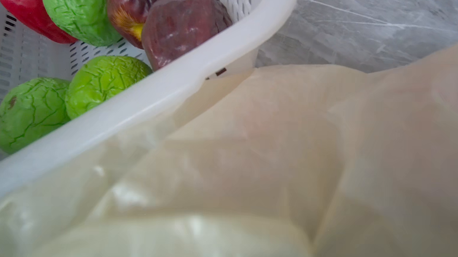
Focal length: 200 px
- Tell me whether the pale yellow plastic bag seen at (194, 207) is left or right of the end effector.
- Left
